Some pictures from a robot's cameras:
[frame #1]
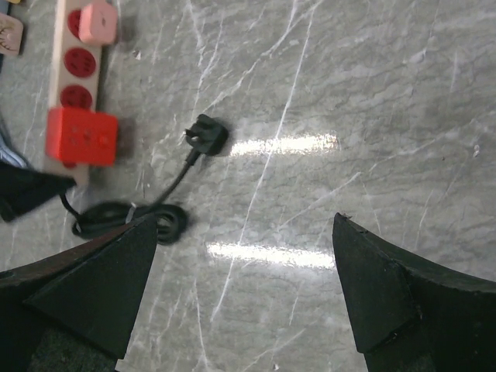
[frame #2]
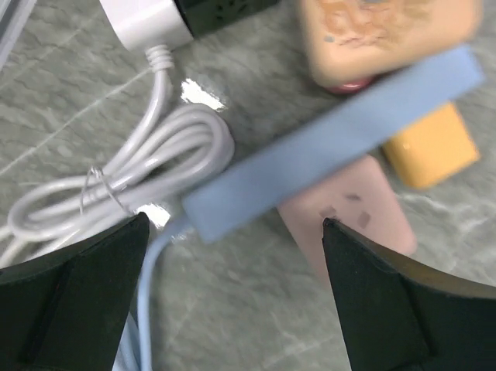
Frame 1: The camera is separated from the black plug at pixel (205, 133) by 30 cm.
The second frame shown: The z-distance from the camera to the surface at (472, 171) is 21 cm.
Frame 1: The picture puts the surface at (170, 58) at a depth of 35 cm.
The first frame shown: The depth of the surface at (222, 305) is 33 cm.
